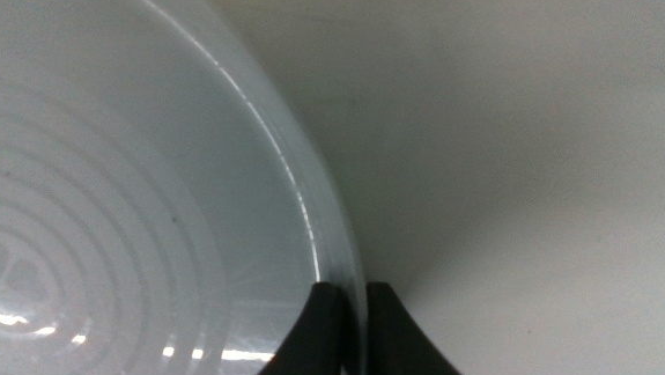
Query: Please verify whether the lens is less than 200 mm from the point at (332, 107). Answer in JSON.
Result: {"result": true}
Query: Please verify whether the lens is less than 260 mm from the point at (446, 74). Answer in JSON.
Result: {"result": true}
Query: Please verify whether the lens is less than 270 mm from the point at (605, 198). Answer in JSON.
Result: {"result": true}
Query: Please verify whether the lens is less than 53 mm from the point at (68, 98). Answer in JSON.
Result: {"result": false}
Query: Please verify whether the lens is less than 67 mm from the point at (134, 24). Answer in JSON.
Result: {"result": false}
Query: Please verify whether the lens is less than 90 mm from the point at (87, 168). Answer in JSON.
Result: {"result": false}
